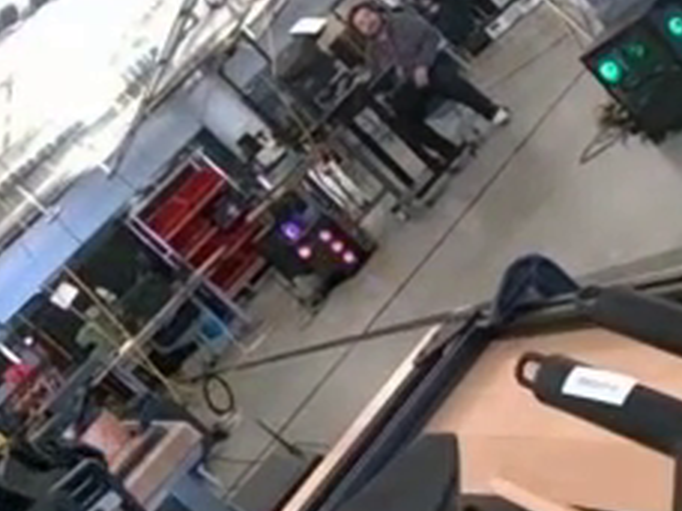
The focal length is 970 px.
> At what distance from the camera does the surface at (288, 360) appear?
In this image, the depth of the surface at (288, 360) is roughly 4.85 m.
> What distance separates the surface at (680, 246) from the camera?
From the look of it, the surface at (680, 246) is 2.89 m from the camera.
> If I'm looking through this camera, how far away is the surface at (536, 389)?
The z-distance from the camera to the surface at (536, 389) is 0.37 m.
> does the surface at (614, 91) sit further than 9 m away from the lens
Nope
